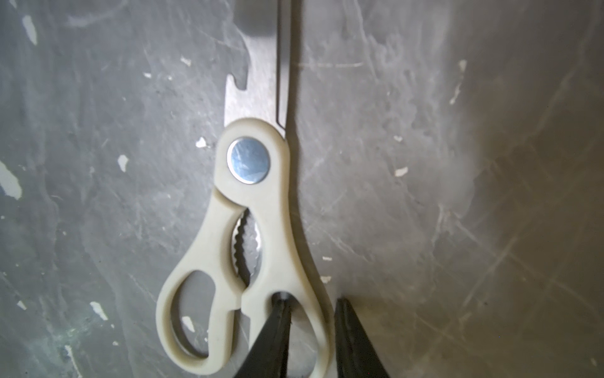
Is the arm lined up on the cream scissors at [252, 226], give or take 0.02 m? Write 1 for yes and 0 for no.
0
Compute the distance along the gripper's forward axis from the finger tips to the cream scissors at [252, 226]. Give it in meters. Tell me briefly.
About 0.013 m.
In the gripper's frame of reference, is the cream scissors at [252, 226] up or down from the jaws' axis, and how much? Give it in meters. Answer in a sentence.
Move the gripper 0.034 m up.
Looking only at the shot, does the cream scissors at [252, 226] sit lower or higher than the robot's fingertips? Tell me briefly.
The cream scissors at [252, 226] is higher in the shot.
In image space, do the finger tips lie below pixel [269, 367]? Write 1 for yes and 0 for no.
0.
